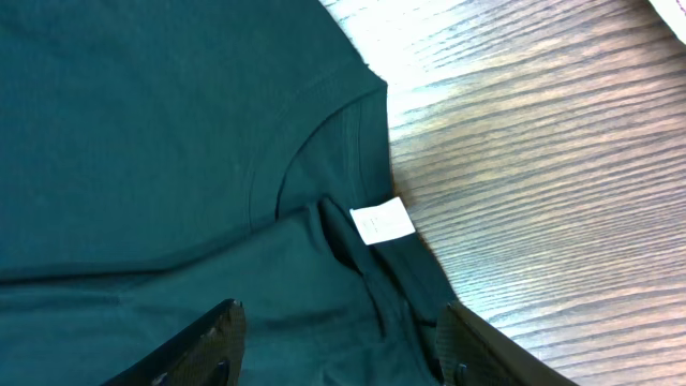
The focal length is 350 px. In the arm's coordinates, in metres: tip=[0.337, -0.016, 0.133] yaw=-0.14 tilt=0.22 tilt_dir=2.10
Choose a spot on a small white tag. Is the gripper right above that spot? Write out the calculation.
Small white tag: pixel (382, 221)
Spot straight below the gripper: (370, 191)
Error right in the image ≈ 0.008 m
Error up in the image ≈ -0.020 m
Image right, in the arm's axes = (cos(yaw), sin(yaw)) = (cos(-0.14), sin(-0.14)) = (0.990, -0.140)
Image up, in the arm's axes = (-sin(yaw), cos(yaw)) = (0.140, 0.990)
Move = error right × image right + error up × image up = 0.008 × (0.990, -0.140) + (-0.020) × (0.140, 0.990) = (0.005, -0.021) m
Goal = tip + move = (0.337, -0.016) + (0.005, -0.021) = (0.342, -0.037) m
Length of the move = √(0.005² + (-0.021)²) = 0.022 m
Lined up (within 0.02 m)? 0.022 ≥ 0.02, so no
